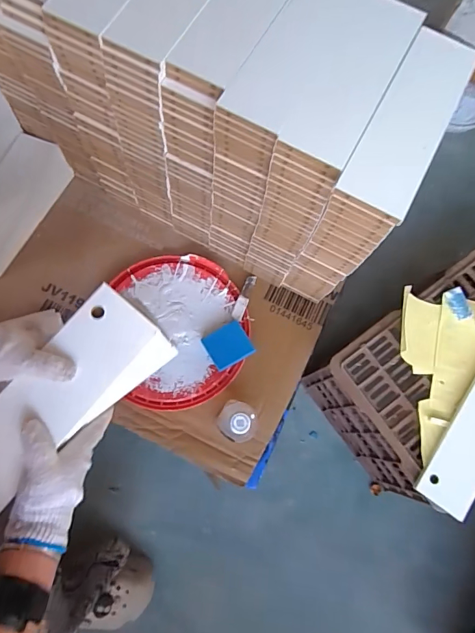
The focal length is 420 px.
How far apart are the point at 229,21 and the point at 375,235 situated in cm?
41.5

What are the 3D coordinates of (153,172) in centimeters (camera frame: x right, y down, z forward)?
(-13.8, -23.7, 67.6)

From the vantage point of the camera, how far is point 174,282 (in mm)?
824

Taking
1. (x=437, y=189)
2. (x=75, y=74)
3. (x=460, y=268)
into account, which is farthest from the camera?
(x=437, y=189)

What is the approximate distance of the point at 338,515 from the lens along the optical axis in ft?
2.882

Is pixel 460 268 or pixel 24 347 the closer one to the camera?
pixel 24 347

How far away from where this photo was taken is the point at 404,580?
83.6cm

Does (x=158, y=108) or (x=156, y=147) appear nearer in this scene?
(x=158, y=108)

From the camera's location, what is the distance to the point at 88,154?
2.461 ft

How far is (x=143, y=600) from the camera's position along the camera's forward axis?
0.781 m

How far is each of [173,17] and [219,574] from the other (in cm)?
99.8

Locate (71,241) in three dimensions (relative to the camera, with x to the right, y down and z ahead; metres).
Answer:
(-0.345, -0.157, 0.863)

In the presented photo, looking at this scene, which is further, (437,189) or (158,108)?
(437,189)

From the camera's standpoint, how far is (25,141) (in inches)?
31.05

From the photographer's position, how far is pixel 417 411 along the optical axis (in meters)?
0.696

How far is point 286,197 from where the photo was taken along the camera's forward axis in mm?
548

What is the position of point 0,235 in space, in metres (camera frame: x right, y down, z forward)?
(-0.442, -0.151, 0.778)

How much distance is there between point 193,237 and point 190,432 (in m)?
0.376

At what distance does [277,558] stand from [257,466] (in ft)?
0.754

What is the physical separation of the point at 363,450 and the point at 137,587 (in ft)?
1.622

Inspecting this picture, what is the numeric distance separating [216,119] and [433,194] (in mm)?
841

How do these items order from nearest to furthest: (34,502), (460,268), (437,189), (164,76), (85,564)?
(34,502), (164,76), (85,564), (460,268), (437,189)

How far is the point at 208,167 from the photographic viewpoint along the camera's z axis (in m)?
0.597
